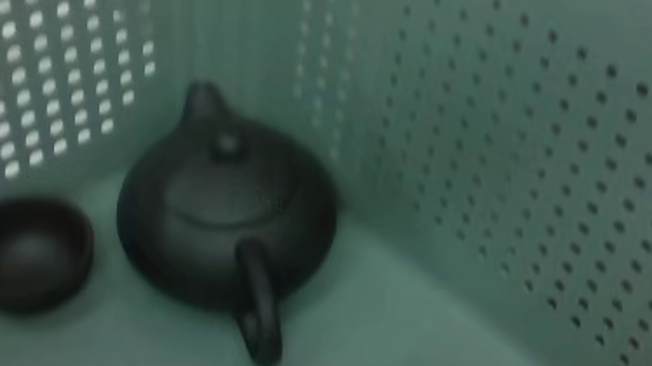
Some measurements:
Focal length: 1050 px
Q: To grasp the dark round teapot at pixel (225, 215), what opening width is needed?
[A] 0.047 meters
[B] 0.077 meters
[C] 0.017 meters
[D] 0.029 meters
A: [B] 0.077 meters
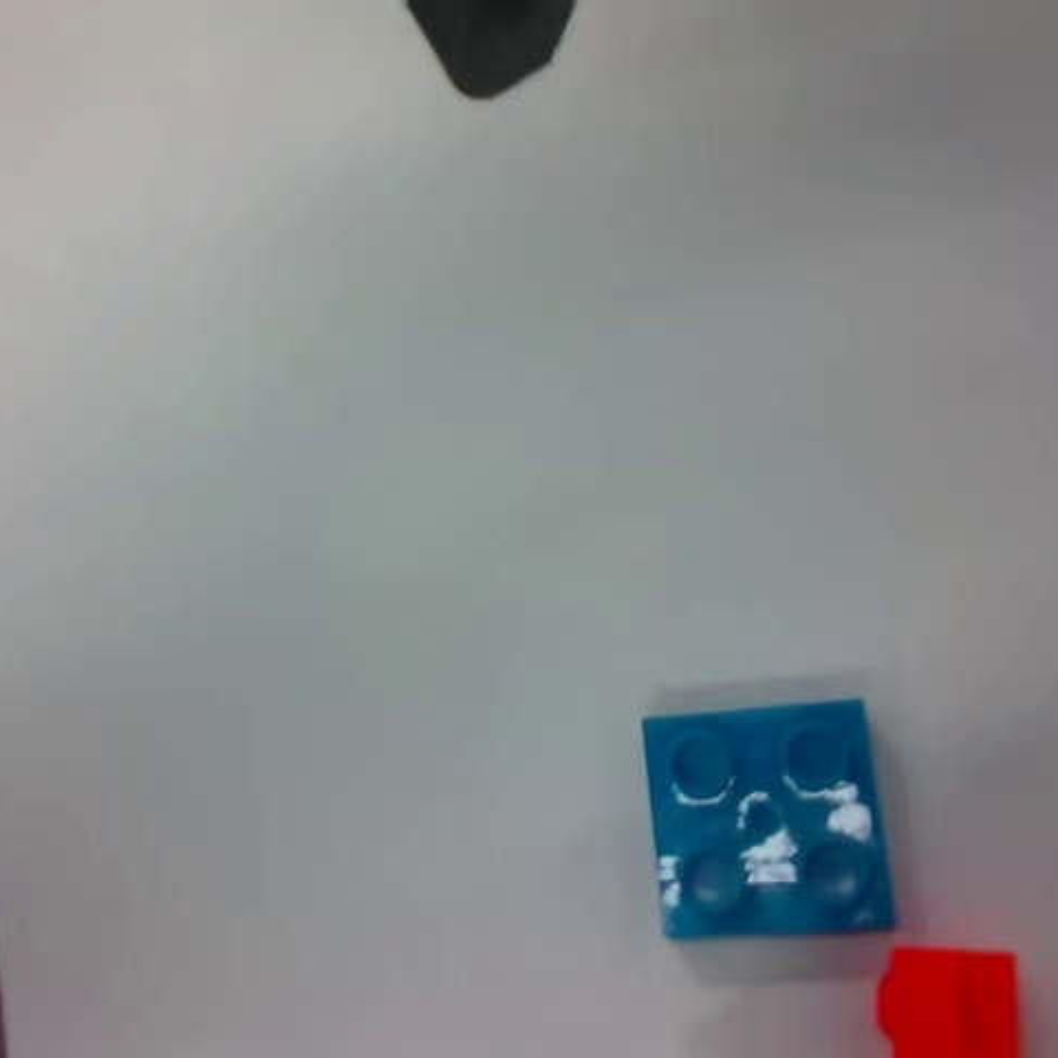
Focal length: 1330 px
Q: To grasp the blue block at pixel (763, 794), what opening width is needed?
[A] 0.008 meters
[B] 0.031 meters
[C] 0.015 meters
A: [B] 0.031 meters
